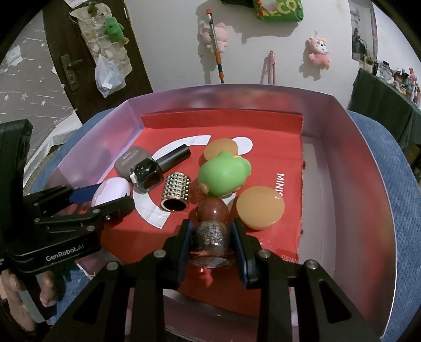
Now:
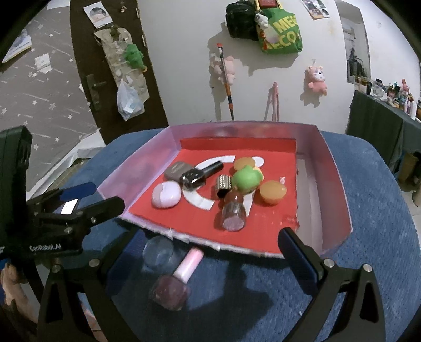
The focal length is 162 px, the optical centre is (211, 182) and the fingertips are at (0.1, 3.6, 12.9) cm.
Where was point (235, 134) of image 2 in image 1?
[215, 104]
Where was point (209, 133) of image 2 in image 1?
[180, 104]
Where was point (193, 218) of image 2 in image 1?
[136, 238]
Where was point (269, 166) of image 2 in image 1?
[260, 153]
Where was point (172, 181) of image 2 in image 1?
[119, 178]
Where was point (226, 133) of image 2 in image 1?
[203, 103]
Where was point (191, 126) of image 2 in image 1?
[155, 97]
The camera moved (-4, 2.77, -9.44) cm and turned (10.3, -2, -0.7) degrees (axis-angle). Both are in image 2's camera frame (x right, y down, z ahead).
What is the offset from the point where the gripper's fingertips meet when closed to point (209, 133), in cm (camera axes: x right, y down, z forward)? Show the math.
Match in image 1: (180, 104)
Lens distortion: too large to triangulate
Estimated depth ≈ 33.1 cm
Right of the camera ≈ -0.2 cm
Down from the camera ≈ -10.4 cm
From the fingertips = (right, down, depth) - fingertips = (-0.2, -10.4, 33.1) - (0.1, 3.6, 12.9) = (-0.3, -14.0, 20.2) cm
Between the fingers? no
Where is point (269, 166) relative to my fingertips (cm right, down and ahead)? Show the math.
Match in image 1: (260, 153)
Lens distortion: small
Without the rotation = (260, 153) rotated by (-10.3, 2, 0.7) degrees = (266, 183)
Shift in y = 183 - 166 = 17 px
Pixels from centre = 183 - 182 = 1 px
Depth = (focal length · move down - pixels from centre · move ahead) / shift = (162 · 2.77 - 1 · (-9.44)) / 17 = (448.74 - (-9.44)) / 17 = 458.18 / 17 = 27.0 cm
Right of the camera ≈ 10.2 cm
Down from the camera ≈ -2.8 cm
From the fingertips = (right, down, depth) - fingertips = (10.2, -2.8, 27.0) - (0.1, 3.6, 12.9) = (10.1, -6.4, 14.1) cm
Between the fingers? no
